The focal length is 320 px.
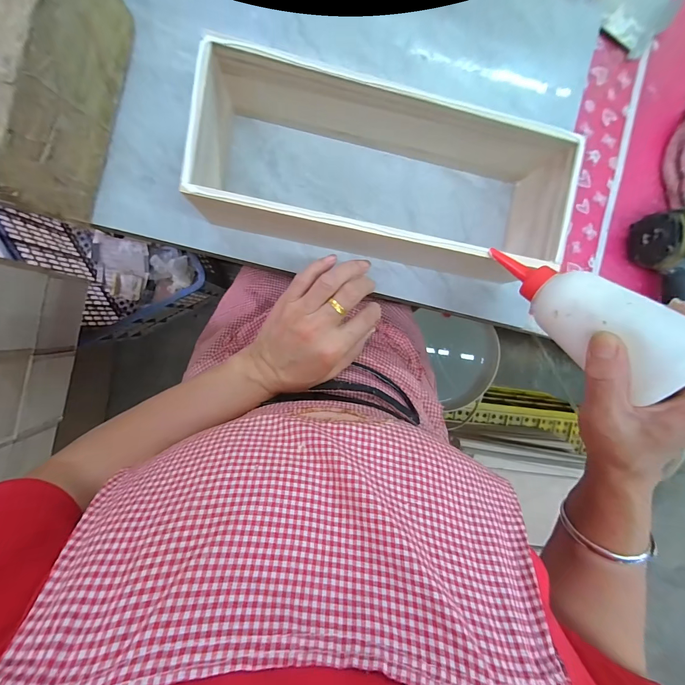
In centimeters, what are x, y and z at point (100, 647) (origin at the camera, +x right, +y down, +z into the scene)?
(-9.1, 11.4, 12.0)

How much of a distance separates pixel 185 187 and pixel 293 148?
14.9 centimetres

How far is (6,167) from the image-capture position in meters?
0.234

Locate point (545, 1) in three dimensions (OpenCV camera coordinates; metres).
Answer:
(0.232, -0.390, 0.366)

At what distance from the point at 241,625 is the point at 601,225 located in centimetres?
53.7

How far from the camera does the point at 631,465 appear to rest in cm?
22.7

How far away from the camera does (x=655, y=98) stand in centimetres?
41.8

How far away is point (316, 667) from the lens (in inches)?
5.06

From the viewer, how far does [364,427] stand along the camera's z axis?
0.692 feet

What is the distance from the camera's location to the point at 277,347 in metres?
0.293

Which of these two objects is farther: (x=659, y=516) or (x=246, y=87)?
(x=659, y=516)

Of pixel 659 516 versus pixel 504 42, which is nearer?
pixel 504 42

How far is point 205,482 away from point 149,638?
2.46 inches

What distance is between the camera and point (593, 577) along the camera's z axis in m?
0.263

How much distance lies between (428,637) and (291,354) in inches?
8.09

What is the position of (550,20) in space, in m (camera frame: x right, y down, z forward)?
(0.239, -0.371, 0.369)

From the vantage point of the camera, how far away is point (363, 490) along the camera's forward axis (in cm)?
17.5

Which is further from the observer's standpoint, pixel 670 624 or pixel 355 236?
pixel 670 624

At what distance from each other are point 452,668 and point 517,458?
20.41 inches

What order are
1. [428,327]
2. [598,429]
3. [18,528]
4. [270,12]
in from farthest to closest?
[428,327], [270,12], [598,429], [18,528]

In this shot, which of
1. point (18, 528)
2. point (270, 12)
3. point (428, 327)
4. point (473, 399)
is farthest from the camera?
point (428, 327)

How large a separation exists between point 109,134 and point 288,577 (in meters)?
0.413

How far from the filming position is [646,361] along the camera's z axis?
203 millimetres
